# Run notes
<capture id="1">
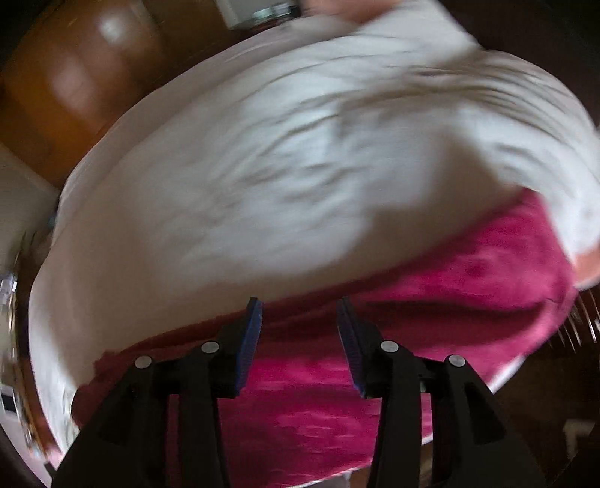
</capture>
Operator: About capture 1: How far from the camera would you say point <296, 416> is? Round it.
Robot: Around 9 in.
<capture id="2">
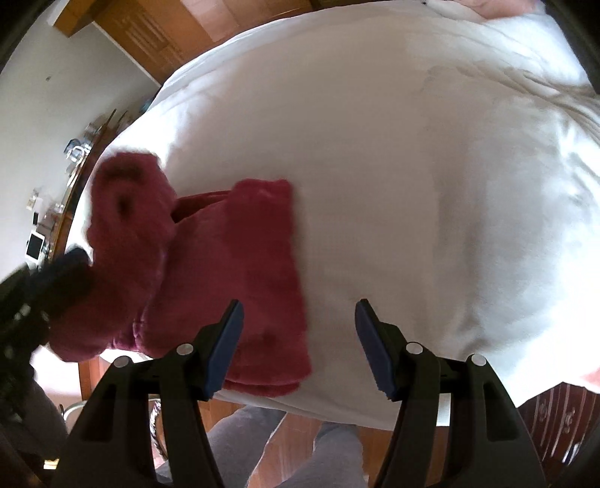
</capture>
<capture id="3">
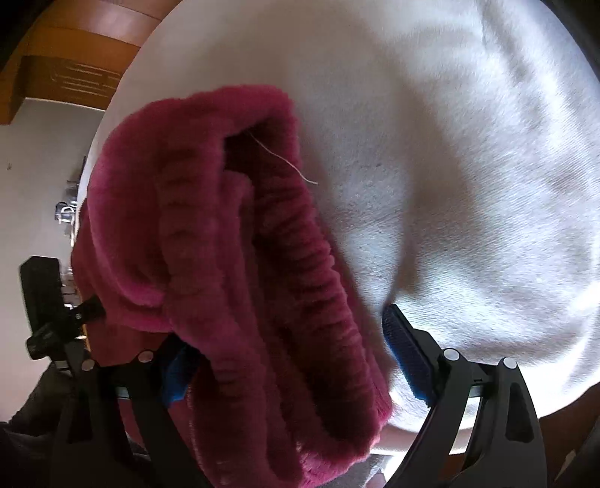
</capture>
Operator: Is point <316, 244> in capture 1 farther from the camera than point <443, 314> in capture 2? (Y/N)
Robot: Y.
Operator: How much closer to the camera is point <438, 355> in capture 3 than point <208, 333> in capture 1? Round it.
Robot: 8 in.
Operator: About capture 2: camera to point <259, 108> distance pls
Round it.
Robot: Around 13 in.
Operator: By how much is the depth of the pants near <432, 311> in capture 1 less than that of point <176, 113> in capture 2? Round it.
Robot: 9 in.
